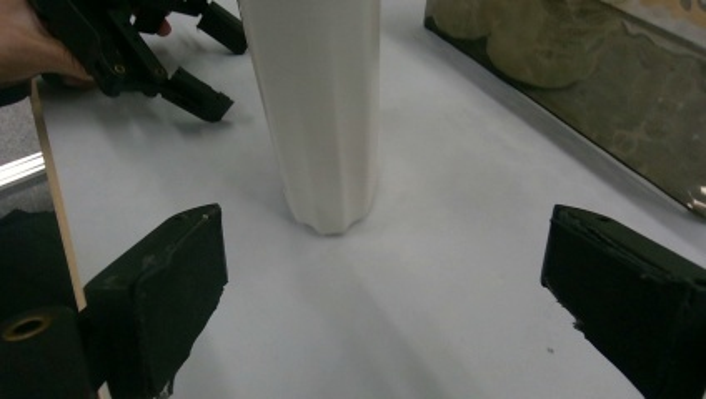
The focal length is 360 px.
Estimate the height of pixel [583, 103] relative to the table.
2.3 cm.
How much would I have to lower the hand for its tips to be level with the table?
8.0 cm.
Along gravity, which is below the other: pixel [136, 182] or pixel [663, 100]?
Pixel [136, 182].
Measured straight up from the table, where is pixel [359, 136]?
6.0 cm.
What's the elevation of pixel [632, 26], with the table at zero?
7.3 cm.
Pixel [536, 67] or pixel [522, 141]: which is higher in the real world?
Pixel [536, 67].
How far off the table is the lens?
17.6 cm.
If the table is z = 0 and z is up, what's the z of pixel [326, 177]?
4.1 cm.
